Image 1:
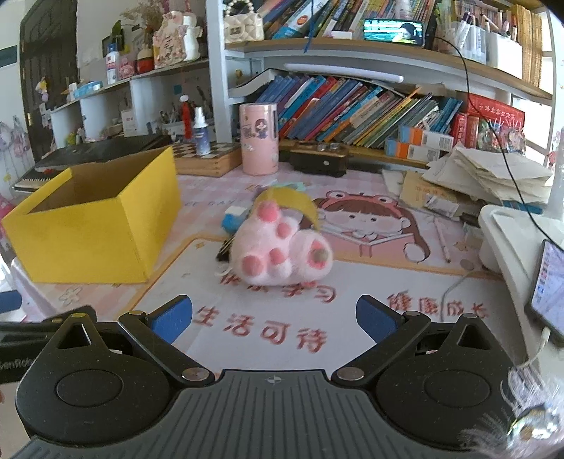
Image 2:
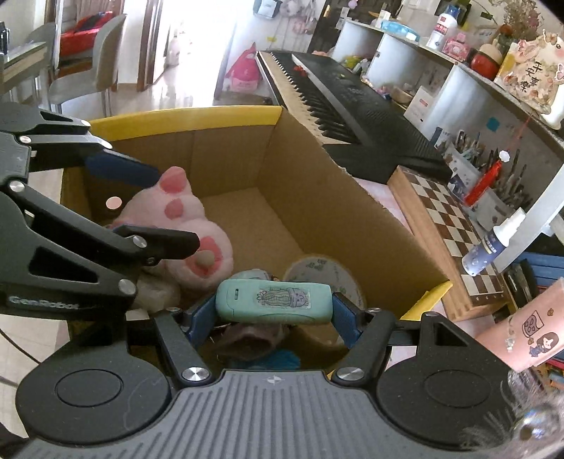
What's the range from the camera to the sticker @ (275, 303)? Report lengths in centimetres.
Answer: 12.8
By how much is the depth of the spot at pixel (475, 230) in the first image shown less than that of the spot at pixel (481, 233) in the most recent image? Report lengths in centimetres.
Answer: 11.5
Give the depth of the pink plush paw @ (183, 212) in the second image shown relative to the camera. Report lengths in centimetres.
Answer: 19.6
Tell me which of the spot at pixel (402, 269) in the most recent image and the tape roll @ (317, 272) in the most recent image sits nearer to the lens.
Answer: spot at pixel (402, 269) in the most recent image
